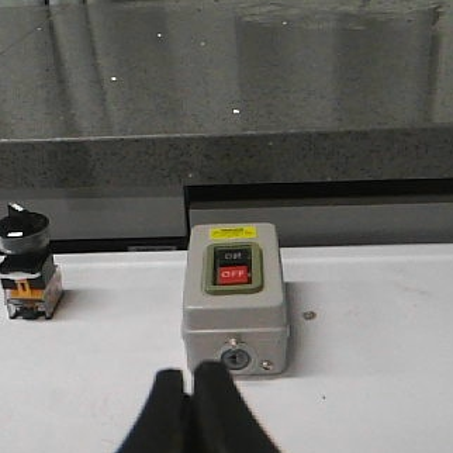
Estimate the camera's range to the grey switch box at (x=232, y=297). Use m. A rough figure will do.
around 0.38 m

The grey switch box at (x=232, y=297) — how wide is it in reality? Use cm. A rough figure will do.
around 6 cm

